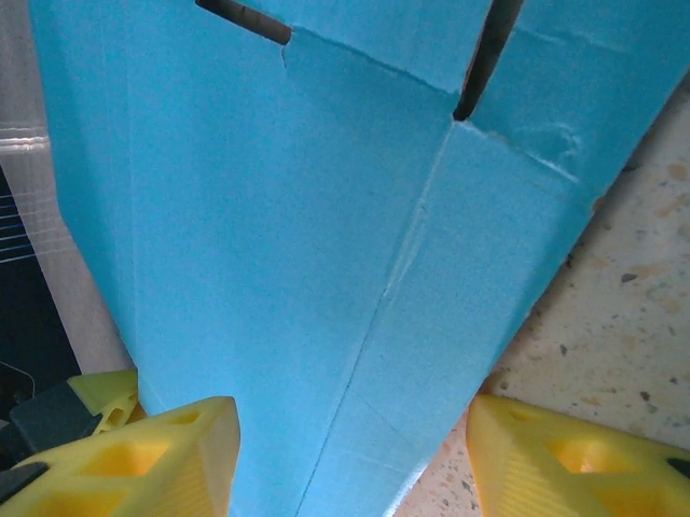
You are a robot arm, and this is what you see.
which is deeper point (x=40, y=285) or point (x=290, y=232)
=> The farther one is point (x=40, y=285).
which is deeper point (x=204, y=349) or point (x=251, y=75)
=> The farther one is point (x=204, y=349).
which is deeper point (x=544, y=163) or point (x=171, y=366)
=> The farther one is point (x=171, y=366).
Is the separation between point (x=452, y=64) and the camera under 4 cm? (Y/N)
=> N
